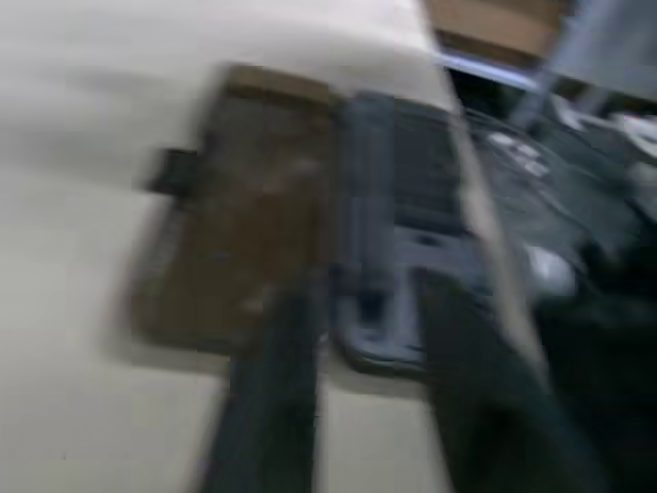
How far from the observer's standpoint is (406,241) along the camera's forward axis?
0.203 m

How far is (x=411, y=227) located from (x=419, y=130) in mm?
86

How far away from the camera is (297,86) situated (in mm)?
276

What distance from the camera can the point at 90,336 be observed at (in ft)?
0.489

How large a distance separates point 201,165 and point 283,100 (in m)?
0.083

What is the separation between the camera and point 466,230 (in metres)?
0.221

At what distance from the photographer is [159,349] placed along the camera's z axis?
15.0cm

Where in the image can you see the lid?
[236, 237]

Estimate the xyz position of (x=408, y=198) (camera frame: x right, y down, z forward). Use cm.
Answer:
(4.3, -2.7, 22.2)

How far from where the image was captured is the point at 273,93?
0.263 metres

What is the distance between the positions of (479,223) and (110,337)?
0.643 feet

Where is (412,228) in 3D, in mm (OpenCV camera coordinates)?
(43, -10, 210)

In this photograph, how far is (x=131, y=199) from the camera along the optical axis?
19.0cm

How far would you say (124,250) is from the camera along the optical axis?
17.3 centimetres

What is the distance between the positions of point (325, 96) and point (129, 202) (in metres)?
0.151
